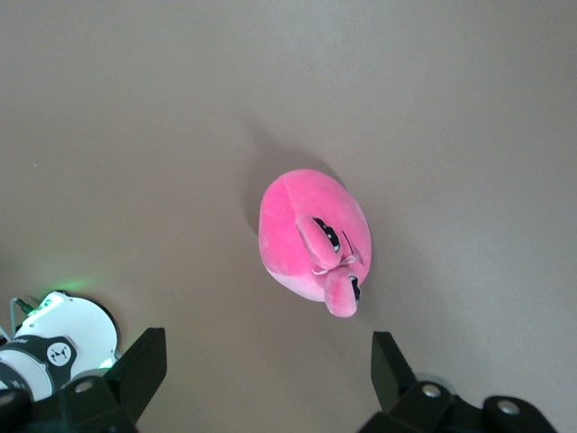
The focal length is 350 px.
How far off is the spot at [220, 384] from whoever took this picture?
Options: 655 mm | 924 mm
655 mm
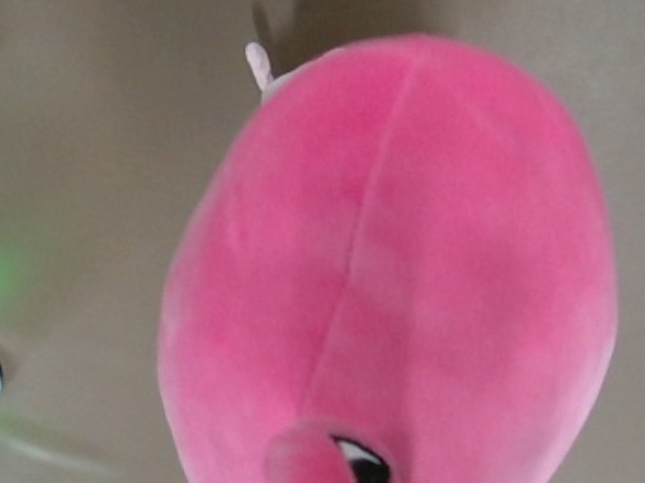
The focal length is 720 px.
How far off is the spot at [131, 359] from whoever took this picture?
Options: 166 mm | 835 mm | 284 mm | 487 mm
835 mm
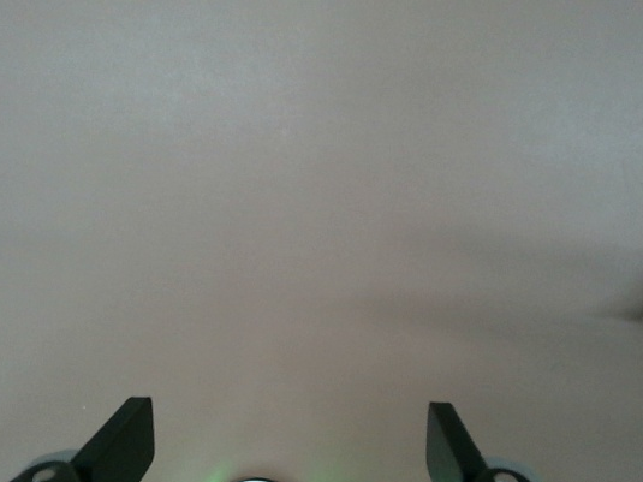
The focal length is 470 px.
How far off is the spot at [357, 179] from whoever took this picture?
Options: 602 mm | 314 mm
602 mm
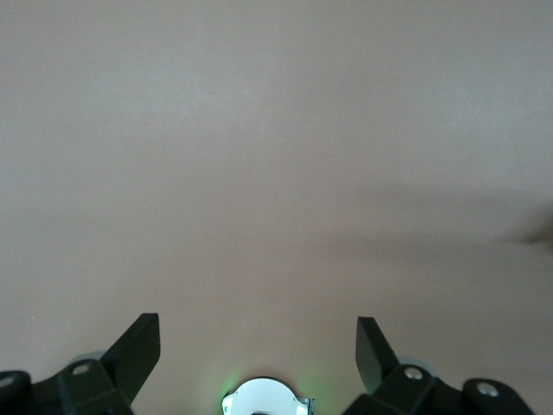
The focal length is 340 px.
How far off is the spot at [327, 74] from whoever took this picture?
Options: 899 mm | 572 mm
572 mm
